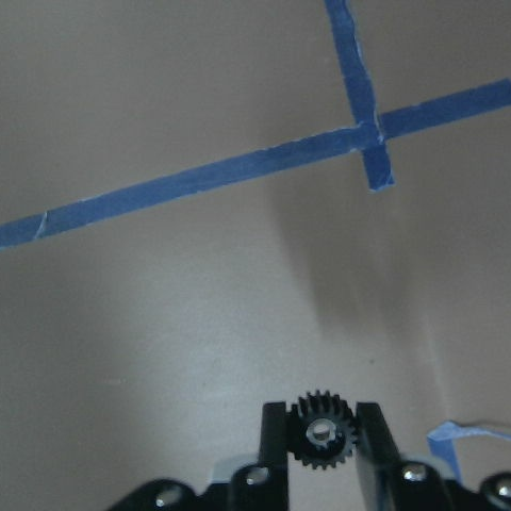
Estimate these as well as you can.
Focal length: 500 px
- What's the distance from the claw tips to the small black bearing gear? I need it in m. Just the number.
= 0.02
